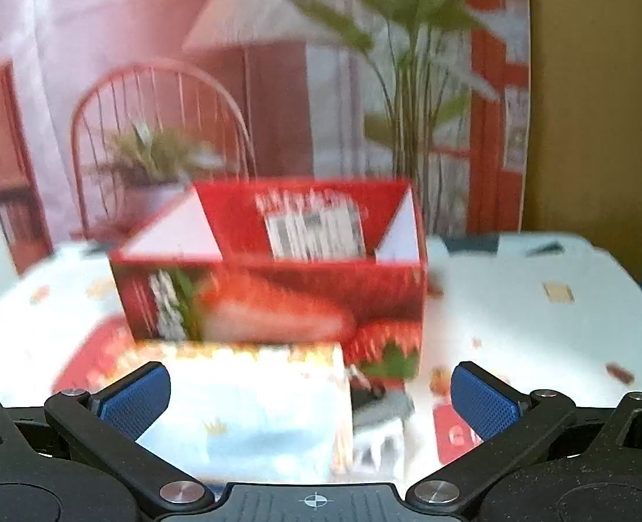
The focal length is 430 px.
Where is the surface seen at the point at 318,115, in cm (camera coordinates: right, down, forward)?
(-0.3, -26.6, 76.4)

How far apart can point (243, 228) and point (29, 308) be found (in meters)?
0.377

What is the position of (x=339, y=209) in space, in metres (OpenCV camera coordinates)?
(0.026, -0.071, 0.597)

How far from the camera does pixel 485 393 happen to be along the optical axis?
0.105m

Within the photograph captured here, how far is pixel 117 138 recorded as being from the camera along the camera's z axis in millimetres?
815

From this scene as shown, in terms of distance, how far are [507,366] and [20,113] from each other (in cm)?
108.5

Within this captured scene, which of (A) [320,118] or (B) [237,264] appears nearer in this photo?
(B) [237,264]

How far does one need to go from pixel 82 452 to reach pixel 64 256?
827mm

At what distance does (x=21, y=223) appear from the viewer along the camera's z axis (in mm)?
940

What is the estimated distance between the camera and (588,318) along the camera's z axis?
482 mm

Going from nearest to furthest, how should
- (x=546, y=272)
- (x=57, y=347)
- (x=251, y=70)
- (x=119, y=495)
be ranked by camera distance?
(x=119, y=495) < (x=57, y=347) < (x=546, y=272) < (x=251, y=70)

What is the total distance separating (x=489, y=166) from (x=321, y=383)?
0.612 meters

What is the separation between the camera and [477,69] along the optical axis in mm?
686

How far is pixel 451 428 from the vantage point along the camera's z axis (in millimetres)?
366

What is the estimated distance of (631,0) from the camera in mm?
529

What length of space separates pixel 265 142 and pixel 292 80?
13.0 cm

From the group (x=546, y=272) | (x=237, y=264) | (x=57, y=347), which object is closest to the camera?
(x=237, y=264)

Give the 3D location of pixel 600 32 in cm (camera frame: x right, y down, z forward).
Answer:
(51.0, -41.3, 58.3)

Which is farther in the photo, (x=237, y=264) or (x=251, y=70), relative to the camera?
(x=251, y=70)

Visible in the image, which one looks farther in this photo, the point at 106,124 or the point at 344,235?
the point at 106,124

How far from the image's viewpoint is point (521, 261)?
24.69 inches

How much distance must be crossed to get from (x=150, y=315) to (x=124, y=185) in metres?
0.538

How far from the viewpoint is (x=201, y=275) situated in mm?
403
